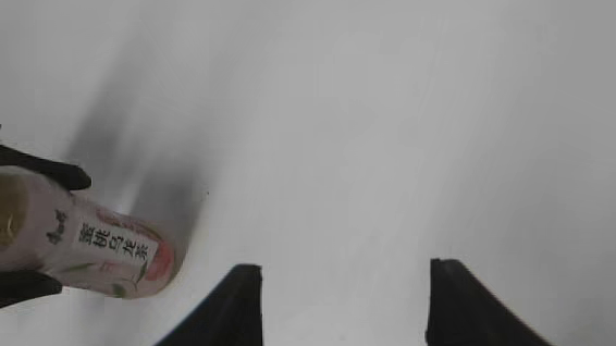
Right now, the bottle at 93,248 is 10.8 inches from the gripper tips.
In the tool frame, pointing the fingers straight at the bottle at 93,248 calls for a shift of 6.2 inches to the left and 4.0 inches down.
